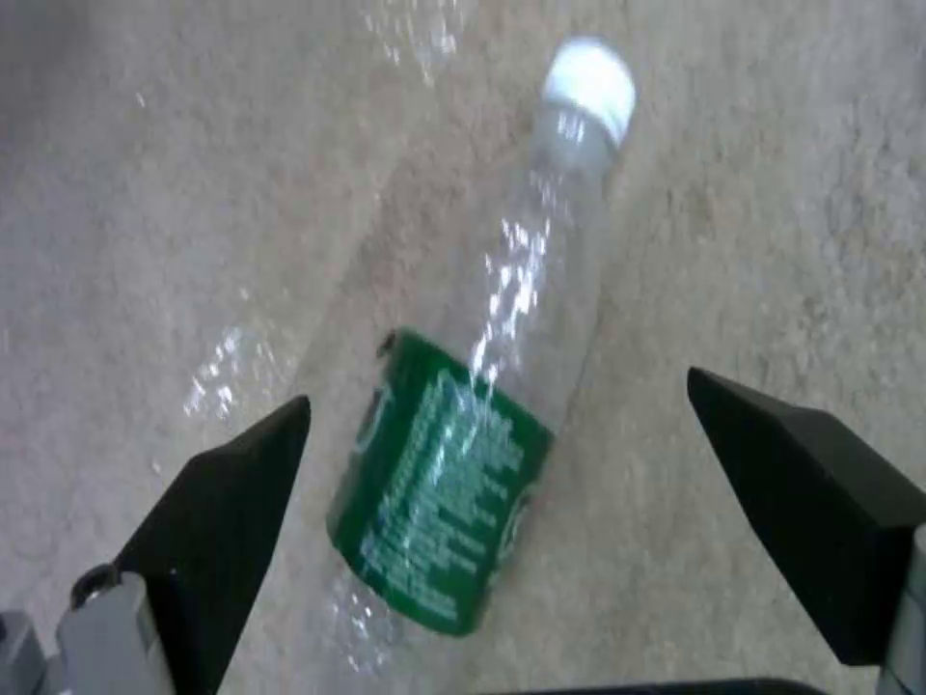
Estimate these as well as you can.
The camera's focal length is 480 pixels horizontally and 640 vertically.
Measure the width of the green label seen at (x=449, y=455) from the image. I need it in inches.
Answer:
2.1 inches
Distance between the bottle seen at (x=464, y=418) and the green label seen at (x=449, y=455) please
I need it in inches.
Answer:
0.4 inches
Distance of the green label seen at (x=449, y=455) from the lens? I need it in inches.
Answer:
5.4 inches
